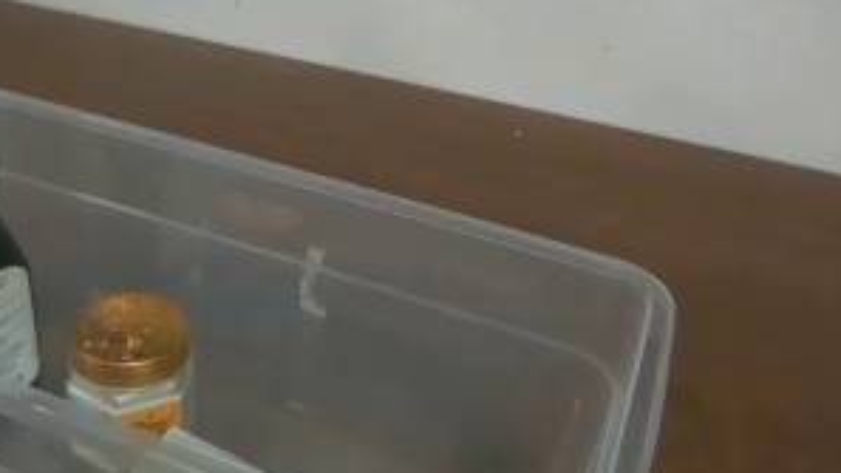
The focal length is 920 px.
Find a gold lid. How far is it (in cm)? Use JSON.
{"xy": [131, 352], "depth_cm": 31.4}
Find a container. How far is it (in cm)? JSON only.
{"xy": [434, 366], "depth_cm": 30.8}
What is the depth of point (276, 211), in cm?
31.0
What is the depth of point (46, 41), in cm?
67.8
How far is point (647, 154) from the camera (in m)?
0.585
